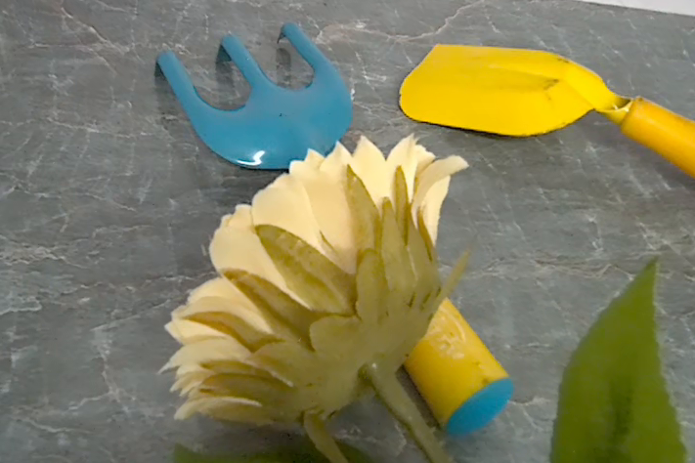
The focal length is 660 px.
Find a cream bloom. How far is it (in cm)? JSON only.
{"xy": [324, 294], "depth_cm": 15.7}
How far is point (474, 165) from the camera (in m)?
0.299
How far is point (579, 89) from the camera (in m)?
0.300
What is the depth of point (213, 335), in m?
0.162
